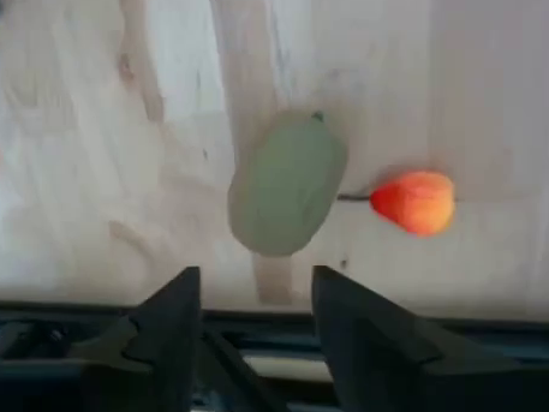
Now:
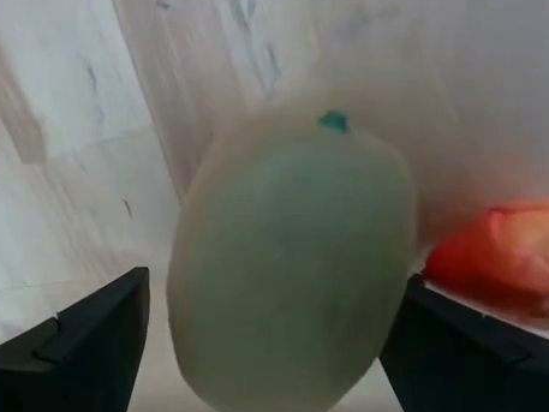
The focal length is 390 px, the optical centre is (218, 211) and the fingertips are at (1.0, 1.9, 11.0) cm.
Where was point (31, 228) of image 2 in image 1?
[144, 161]
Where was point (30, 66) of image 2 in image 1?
[165, 70]
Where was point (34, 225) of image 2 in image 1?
[146, 159]
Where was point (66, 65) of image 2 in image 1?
[185, 70]
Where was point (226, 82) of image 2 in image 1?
[269, 92]
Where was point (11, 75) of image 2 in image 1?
[153, 73]
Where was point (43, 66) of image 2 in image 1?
[173, 71]
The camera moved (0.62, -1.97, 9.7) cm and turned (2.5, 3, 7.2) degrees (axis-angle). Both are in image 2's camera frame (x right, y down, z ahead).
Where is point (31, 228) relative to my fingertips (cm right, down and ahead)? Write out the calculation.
Match in image 1: (144, 161)
Lens distortion: small
Corrected for the turn = (144, 161) rotated by (-2.5, -3, -7.2) degrees = (118, 189)
Shift in x = 118 - 31 = 87 px
Pixels from centre = 118 - 218 = -100 px
Depth = (focal length * move right - pixels from centre * move ahead) / shift = (390 * 0.62 - (-100) * 9.7) / 87 = (241.8 - (-970)) / 87 = 1211.8 / 87 = 13.9 cm
Right of the camera = (x - centre x) * depth / focal length = (31 - 218) * 13.9 / 390 = -6.7 cm
Down from the camera = (y - centre y) * depth / focal length = (228 - 211) * 13.9 / 390 = 0.6 cm
From the fingertips = (right, down, depth) - fingertips = (-6.7, 0.6, 13.9) - (1.0, 1.9, 11.0) = (-7.7, -1.3, 2.9) cm
Between the fingers? no
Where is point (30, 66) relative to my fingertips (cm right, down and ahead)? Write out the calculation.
Match in image 1: (165, 70)
Lens distortion: small
Corrected for the turn = (165, 70) rotated by (-2.5, -3, -7.2) degrees = (129, 97)
Shift in x = 129 - 30 = 99 px
Pixels from centre = 129 - 218 = -89 px
Depth = (focal length * move right - pixels from centre * move ahead) / shift = (390 * 0.62 - (-89) * 9.7) / 99 = (241.8 - (-863.3)) / 99 = 1105.1 / 99 = 11.2 cm
Right of the camera = (x - centre x) * depth / focal length = (30 - 218) * 11.2 / 390 = -5.4 cm
Down from the camera = (y - centre y) * depth / focal length = (66 - 211) * 11.2 / 390 = -4.2 cm
From the fingertips = (right, down, depth) - fingertips = (-5.4, -4.2, 11.2) - (1.0, 1.9, 11.0) = (-6.4, -6.1, 0.2) cm
Between the fingers? no
